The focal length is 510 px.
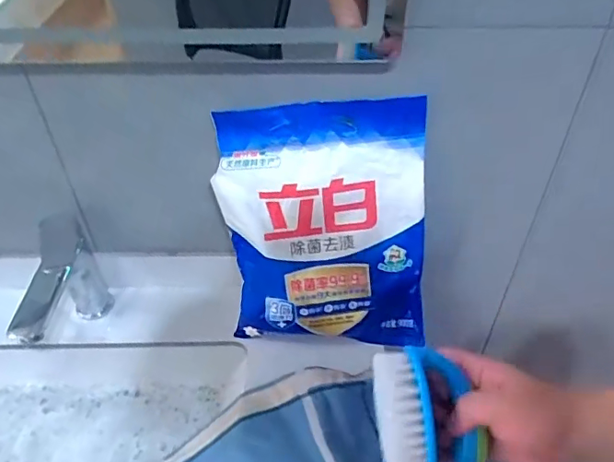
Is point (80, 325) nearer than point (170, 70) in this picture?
No

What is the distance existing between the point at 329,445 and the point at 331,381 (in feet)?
0.239

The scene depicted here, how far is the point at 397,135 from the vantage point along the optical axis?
1.870ft

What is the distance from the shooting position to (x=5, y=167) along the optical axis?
613mm

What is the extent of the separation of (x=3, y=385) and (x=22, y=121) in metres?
0.377

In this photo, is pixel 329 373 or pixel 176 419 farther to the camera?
pixel 176 419

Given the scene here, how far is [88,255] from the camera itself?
0.680 meters

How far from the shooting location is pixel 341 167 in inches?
23.05

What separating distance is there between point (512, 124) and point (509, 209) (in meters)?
0.167

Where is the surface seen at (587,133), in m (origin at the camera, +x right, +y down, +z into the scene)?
(0.351, -0.122, 0.628)

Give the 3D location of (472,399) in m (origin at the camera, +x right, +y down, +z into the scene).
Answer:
(0.124, 0.126, 0.384)

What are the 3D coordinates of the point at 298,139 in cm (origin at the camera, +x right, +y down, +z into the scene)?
(-0.9, -10.2, 56.8)

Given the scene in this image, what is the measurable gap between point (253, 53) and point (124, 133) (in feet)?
0.635

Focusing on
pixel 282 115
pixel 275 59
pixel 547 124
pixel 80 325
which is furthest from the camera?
pixel 80 325

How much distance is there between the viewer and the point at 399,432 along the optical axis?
380 millimetres

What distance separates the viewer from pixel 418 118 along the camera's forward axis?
0.555 meters

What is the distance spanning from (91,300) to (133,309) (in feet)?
0.187

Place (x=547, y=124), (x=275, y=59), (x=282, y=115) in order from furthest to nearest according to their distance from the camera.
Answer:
(x=547, y=124)
(x=282, y=115)
(x=275, y=59)

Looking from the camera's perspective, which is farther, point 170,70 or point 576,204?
point 576,204

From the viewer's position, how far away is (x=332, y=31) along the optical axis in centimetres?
48.1

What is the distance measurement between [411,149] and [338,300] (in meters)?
0.203

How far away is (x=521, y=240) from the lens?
790 mm

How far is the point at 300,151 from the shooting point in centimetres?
57.6
